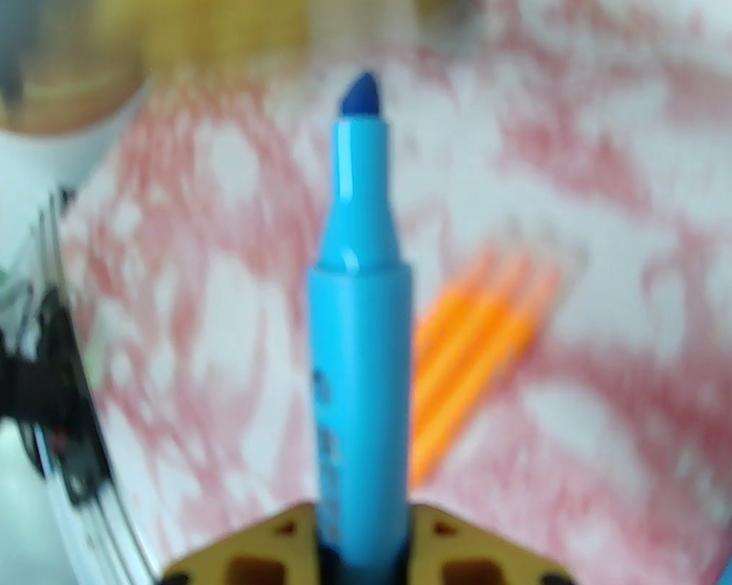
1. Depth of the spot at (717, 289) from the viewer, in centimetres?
16.2cm.
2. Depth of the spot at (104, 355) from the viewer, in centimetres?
34.8cm.
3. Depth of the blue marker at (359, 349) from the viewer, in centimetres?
6.1cm.
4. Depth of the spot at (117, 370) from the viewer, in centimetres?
33.3cm.
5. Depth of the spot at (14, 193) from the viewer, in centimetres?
49.3cm.
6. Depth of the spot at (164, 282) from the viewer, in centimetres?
33.1cm.
